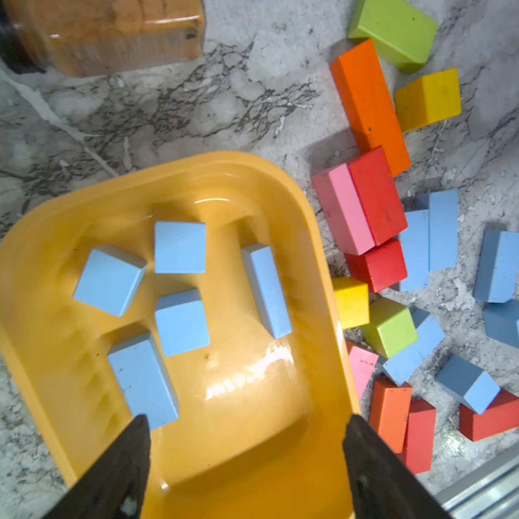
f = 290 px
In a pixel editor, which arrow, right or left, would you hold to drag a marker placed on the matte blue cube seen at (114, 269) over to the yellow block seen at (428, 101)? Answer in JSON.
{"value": "right"}
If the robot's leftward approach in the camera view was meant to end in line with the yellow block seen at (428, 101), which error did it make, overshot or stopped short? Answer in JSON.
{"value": "overshot"}
